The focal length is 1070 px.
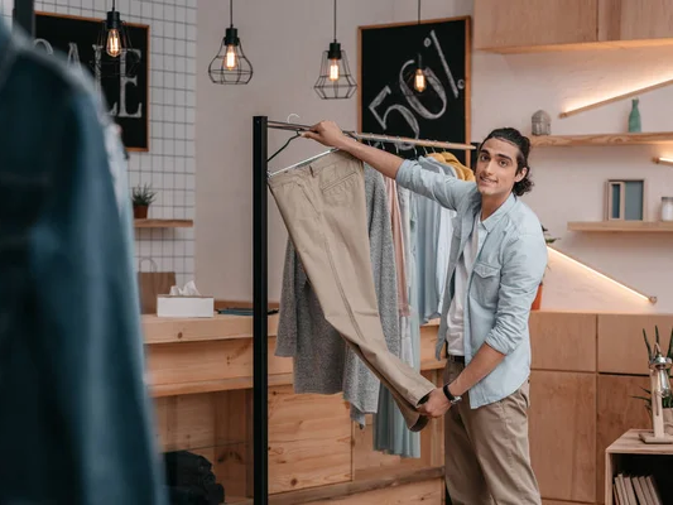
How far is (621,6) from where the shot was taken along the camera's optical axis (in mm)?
5910

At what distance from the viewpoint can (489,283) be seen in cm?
369

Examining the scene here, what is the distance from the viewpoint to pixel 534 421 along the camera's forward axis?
600cm

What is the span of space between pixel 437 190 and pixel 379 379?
73 cm

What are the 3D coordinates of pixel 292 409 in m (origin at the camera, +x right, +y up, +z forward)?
(-0.19, -0.69, 4.70)

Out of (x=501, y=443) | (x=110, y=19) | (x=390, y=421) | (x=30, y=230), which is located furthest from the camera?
(x=110, y=19)

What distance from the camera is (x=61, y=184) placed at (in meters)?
1.02

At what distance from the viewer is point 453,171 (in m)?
4.62

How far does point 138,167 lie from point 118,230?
6.38 m

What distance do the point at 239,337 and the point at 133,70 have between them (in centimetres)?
265

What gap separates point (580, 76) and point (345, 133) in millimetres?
2764

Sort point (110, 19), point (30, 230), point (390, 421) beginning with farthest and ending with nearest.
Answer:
point (110, 19) → point (390, 421) → point (30, 230)

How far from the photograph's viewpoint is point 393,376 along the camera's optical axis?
3641 millimetres

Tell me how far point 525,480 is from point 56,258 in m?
2.95

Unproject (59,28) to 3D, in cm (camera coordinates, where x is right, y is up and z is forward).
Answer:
(-182, 147, 703)

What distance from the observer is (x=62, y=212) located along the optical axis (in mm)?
1023

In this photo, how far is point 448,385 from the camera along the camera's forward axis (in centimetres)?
367

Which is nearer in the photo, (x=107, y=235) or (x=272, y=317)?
(x=107, y=235)

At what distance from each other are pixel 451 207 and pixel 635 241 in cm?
252

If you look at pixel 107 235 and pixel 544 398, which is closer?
pixel 107 235

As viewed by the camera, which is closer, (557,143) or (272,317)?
(272,317)

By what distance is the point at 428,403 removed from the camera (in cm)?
364

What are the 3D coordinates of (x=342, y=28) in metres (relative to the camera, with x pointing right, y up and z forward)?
(0.04, 1.49, 7.07)
